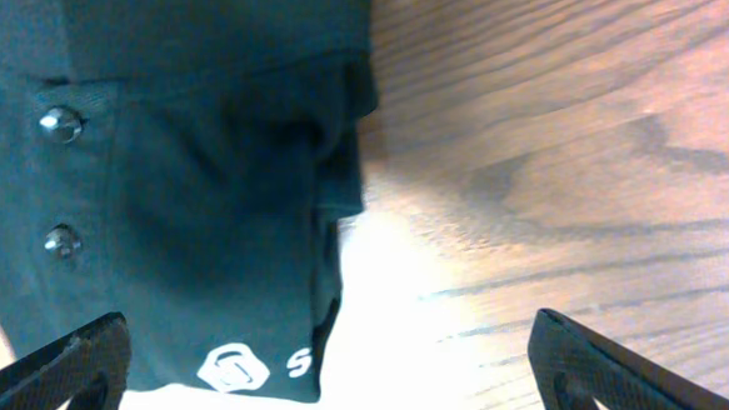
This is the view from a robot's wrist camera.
> What's the fingertip-to-target distance if the target is the garment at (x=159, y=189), in mm?
75
